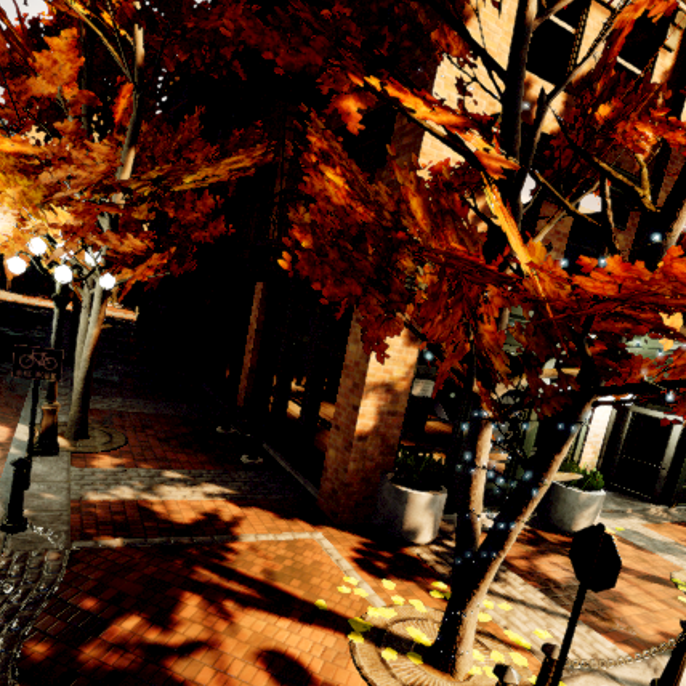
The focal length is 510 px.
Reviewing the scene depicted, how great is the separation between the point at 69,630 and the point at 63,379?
10.7 meters

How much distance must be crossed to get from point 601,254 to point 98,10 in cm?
974

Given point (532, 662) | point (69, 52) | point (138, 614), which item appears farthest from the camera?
point (69, 52)

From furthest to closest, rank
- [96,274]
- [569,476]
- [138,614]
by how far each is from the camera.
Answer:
1. [96,274]
2. [138,614]
3. [569,476]

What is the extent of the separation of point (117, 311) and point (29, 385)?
26701 millimetres

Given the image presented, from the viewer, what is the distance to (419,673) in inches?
181

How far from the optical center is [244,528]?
22.8ft

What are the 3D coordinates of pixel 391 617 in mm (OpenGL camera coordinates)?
(541, -3065, -5425)

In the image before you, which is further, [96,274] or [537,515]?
[537,515]

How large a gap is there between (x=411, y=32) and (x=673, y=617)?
791cm

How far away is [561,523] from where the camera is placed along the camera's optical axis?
29.9 feet

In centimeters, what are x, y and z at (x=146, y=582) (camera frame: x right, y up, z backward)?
(-212, -259, -522)

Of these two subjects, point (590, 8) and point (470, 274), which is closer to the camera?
point (470, 274)

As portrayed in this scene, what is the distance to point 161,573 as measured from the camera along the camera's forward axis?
5.45m

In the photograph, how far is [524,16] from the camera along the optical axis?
474 cm

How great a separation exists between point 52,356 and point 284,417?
507cm

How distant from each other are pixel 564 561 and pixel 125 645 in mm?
6670

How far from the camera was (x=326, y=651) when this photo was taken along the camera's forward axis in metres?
4.68

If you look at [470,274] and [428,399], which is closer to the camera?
[470,274]

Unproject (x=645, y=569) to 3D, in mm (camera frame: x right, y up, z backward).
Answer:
(5006, -3793, -8323)

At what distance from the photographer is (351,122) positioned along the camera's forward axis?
4.29 m

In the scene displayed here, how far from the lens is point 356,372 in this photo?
307 inches

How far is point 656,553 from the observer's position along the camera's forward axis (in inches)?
358
